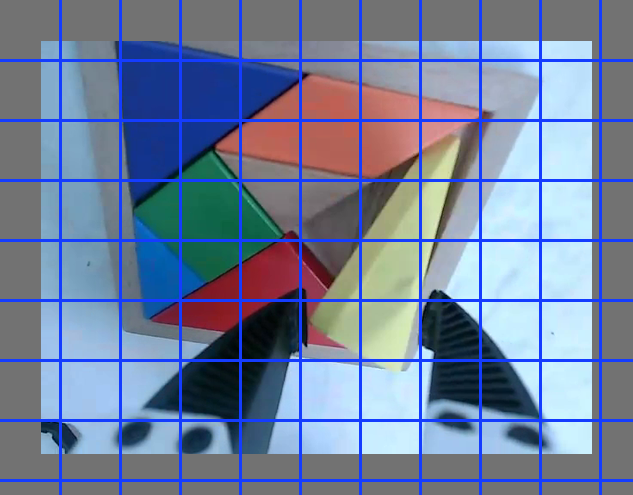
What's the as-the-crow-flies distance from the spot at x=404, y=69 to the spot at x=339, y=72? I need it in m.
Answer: 0.018
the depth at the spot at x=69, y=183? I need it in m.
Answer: 0.144
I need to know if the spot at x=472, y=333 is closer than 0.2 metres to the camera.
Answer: Yes.
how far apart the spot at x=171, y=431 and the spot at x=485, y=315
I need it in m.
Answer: 0.136
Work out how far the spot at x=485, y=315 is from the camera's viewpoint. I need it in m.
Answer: 0.166
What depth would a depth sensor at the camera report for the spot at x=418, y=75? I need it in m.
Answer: 0.109
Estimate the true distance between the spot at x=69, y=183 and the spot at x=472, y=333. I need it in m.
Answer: 0.144
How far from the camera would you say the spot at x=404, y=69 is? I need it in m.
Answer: 0.108
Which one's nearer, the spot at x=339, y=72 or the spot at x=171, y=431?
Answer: spot at x=171, y=431
